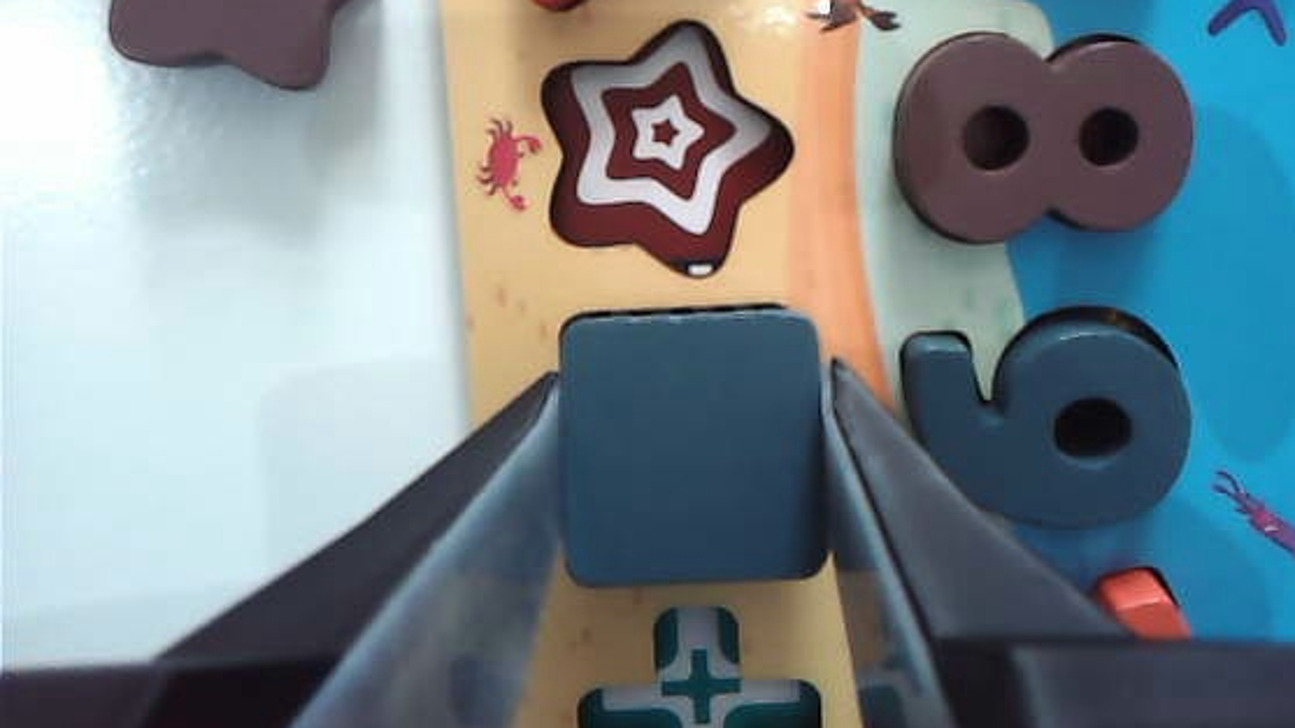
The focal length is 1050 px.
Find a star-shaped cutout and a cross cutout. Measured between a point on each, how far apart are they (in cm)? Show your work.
Star-shaped cutout: at (666, 140), depth ≈ 14.1 cm
Cross cutout: at (698, 708), depth ≈ 15.1 cm
Offset in the image plane ≈ 8.0 cm
Depth offset = 15.1 - 14.1 = 1.0 cm
Distance = √(offset in the image plane² + depth offset²) = √(8.0² + 1.0²) = 8.1 cm
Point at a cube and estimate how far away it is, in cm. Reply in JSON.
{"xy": [693, 440], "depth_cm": 12.0}
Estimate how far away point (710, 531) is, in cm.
12.0
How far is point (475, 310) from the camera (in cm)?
14.0
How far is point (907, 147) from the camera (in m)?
0.132
